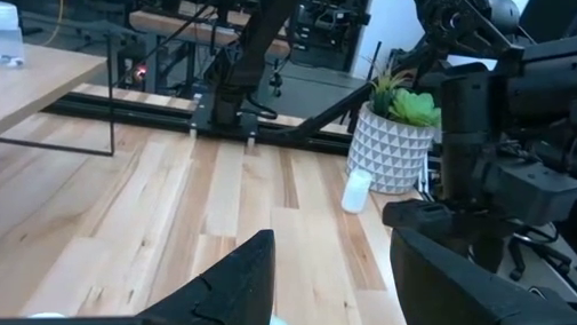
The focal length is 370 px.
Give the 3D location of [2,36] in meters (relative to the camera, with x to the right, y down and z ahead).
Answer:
(-0.298, -0.131, 0.398)

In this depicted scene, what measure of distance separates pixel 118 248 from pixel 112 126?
28.7 cm

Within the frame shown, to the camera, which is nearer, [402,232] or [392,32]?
[402,232]

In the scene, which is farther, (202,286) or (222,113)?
(222,113)

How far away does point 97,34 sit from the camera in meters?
3.266

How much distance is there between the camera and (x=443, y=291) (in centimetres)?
7.3

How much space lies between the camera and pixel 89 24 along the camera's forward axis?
332.8cm

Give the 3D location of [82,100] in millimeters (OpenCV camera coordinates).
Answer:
(-385, -116, 707)

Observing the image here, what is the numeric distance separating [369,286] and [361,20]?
2118 mm

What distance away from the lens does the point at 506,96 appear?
0.991ft

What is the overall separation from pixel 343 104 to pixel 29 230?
1.792ft

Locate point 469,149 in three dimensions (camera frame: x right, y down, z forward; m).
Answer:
(0.158, -0.011, 0.319)

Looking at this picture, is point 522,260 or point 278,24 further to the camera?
point 522,260

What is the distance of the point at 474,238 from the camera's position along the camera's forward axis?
1.050 feet

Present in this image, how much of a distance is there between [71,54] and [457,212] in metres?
0.506

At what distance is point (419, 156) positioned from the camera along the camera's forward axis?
0.630m

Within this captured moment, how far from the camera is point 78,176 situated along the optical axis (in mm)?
506

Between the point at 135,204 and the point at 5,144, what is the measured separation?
0.235 meters

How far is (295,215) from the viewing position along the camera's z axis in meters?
0.524

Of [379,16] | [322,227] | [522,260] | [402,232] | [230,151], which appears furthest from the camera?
[379,16]

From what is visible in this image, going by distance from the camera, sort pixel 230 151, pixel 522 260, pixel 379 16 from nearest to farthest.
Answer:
1. pixel 230 151
2. pixel 522 260
3. pixel 379 16

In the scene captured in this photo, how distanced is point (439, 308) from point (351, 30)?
2328 millimetres

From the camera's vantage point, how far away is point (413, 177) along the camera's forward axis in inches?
25.66
